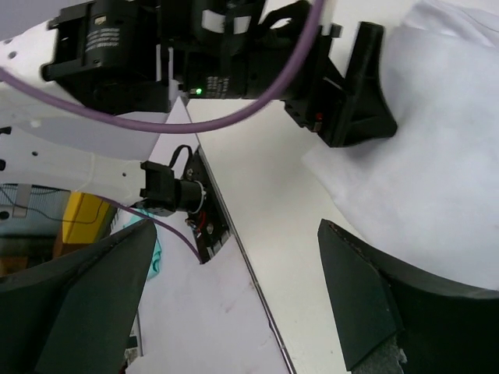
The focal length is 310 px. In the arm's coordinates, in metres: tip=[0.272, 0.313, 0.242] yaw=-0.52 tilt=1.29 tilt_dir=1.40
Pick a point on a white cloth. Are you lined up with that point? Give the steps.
White cloth: pixel (418, 191)
Where the gripper would land if it went straight down: (425, 246)
Offset right in the image: about 0.001 m
Offset up in the image: about 0.053 m
Image right, in the arm's axes = (cos(yaw), sin(yaw)) = (cos(-0.52), sin(-0.52)) = (0.868, -0.497)
Image up, in the arm's axes = (-sin(yaw), cos(yaw)) = (0.497, 0.868)
Move = offset right * image right + offset up * image up = 0.001 * (0.868, -0.497) + 0.053 * (0.497, 0.868) = (0.027, 0.046) m
Goal = tip + move = (0.272, 0.313) + (0.027, 0.046) = (0.299, 0.359) m
Distance to move = sqrt(0.027^2 + 0.046^2) = 0.053 m
Lined up (within 0.02 m)? 0.053 >= 0.02, so no
